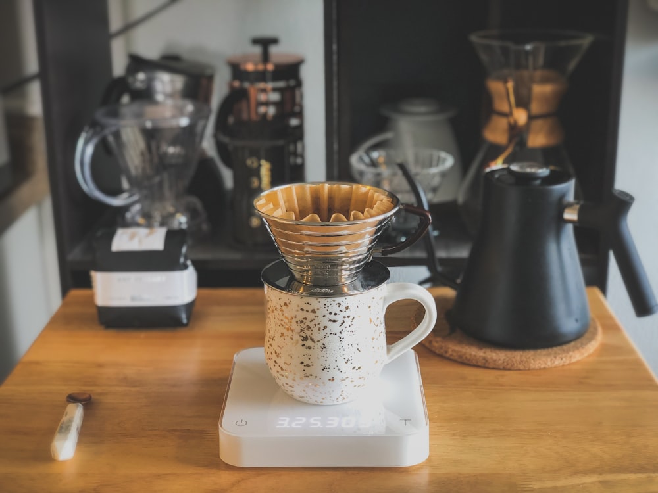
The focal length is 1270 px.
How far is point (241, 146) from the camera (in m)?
1.498
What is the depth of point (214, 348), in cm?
119.5
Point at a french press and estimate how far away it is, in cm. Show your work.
Location: (260, 132)
Endpoints: (250, 244), (270, 37)
Apparent size = sqrt((270 - 250)^2 + (244 - 37)^2) = 208 px
Actual size: about 25.1 cm
Depth = focal length * actual size / apparent size = 1270 * 25.1 / 208 = 153.3 cm
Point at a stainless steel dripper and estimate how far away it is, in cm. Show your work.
Location: (332, 228)
Endpoints: (266, 227), (427, 228)
Apparent size = sqrt((427 - 266)^2 + (228 - 227)^2) = 161 px
Actual size: about 12.7 cm
Depth = focal length * actual size / apparent size = 1270 * 12.7 / 161 = 100.2 cm
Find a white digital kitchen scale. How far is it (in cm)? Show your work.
Location: (322, 426)
Endpoints: (219, 421), (428, 422)
Apparent size = sqrt((428 - 219)^2 + (422 - 421)^2) = 209 px
Actual size: about 16.6 cm
Depth = focal length * actual size / apparent size = 1270 * 16.6 / 209 = 100.9 cm
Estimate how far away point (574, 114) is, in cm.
160.3
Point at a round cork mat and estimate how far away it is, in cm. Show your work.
Location: (499, 354)
Endpoints: (424, 340), (589, 354)
Apparent size = sqrt((589 - 424)^2 + (354 - 340)^2) = 166 px
Actual size: about 15.0 cm
Depth = focal length * actual size / apparent size = 1270 * 15.0 / 166 = 114.8 cm
